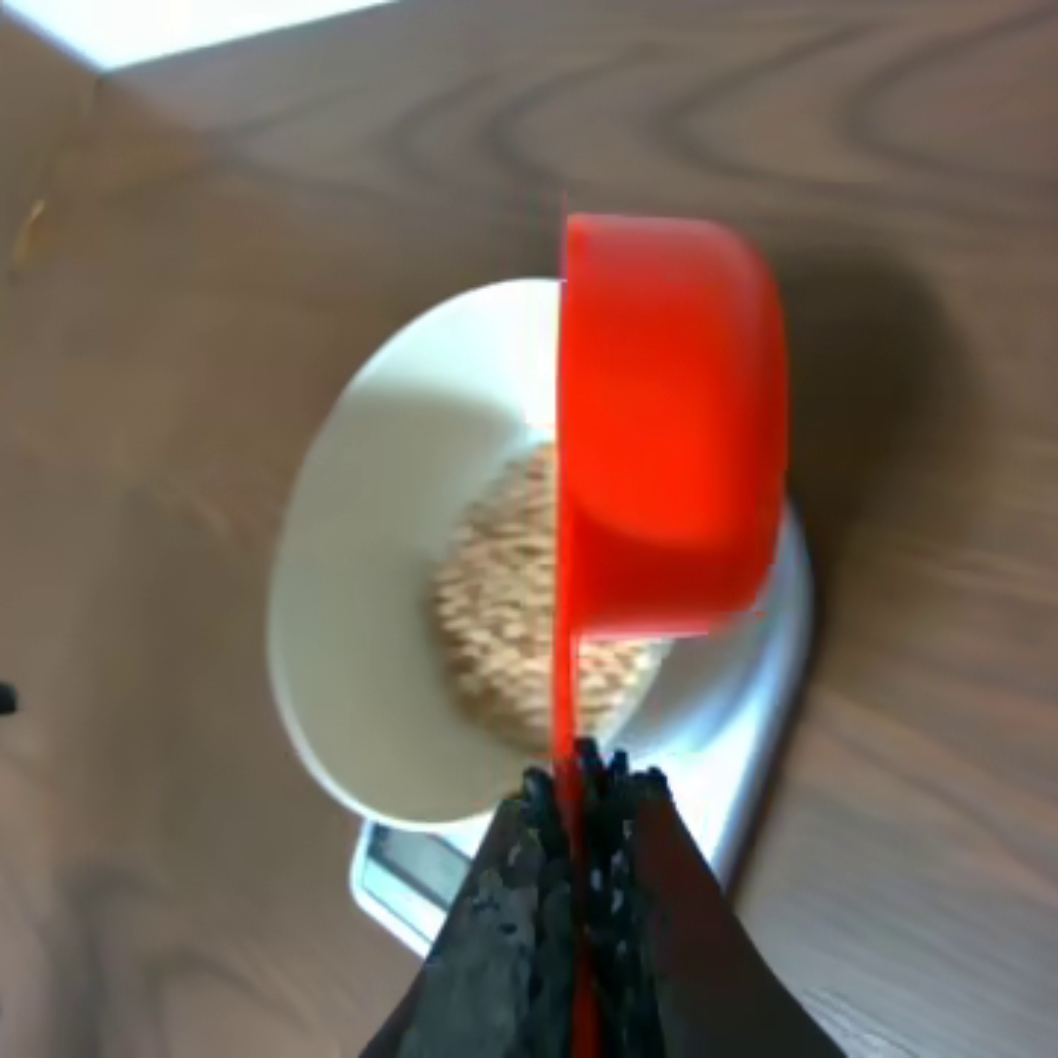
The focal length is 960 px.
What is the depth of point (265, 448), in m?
0.55
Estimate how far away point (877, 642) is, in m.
0.30
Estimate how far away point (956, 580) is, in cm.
29.3
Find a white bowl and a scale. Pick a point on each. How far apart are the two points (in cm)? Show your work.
White bowl: pixel (445, 407), depth ≈ 34.5 cm
Scale: pixel (715, 709), depth ≈ 29.5 cm
Gap across the image ≈ 13.4 cm
Depth gap = 34.5 − 29.5 = 5.0 cm
Total distance = √(gap across the image² + depth gap²) = √(13.4² + 5.0²) = 14.3 cm
